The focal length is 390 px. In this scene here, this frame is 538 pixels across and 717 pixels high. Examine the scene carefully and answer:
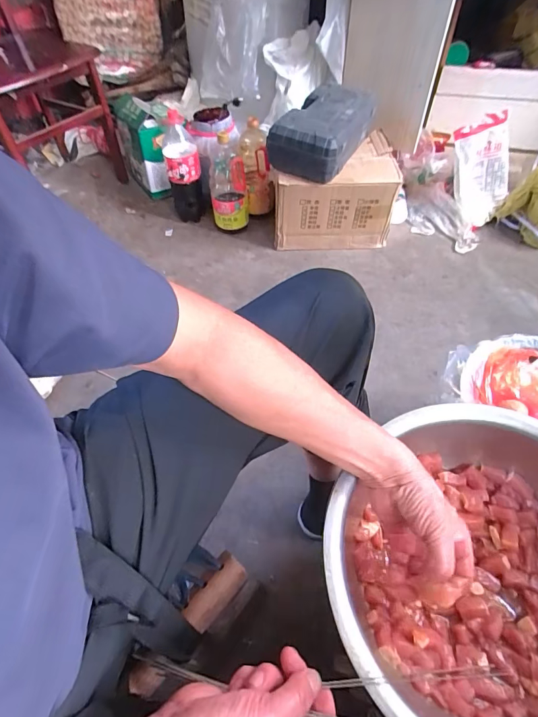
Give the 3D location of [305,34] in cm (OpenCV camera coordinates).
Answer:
(10.8, -97.4, 115.6)

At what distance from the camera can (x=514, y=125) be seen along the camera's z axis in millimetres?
1157

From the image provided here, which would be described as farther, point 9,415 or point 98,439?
point 98,439

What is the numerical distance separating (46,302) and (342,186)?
964mm

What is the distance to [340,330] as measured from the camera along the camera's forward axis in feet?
1.276

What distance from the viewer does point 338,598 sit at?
0.350m

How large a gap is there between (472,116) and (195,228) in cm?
91.6

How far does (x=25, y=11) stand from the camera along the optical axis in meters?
1.318

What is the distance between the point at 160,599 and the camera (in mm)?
347

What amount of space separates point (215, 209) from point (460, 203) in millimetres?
755

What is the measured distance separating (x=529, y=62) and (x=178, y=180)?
1.081 meters

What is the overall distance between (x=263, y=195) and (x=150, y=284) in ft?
3.455

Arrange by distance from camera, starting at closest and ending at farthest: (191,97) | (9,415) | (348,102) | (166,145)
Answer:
1. (9,415)
2. (348,102)
3. (166,145)
4. (191,97)

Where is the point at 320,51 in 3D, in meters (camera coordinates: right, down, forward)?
(0.154, -0.915, 1.149)

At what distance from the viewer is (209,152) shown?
116.0cm

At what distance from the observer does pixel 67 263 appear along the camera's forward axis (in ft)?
0.661

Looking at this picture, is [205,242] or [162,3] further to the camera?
[162,3]

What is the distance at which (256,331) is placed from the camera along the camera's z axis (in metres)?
0.332

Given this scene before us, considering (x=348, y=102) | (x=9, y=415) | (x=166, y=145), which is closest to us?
(x=9, y=415)

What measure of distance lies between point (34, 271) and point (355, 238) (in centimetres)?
106.5

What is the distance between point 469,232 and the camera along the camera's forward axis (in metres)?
1.149

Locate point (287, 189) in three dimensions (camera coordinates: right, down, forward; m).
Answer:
(0.049, -0.450, 1.027)

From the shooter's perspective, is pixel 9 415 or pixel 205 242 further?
pixel 205 242
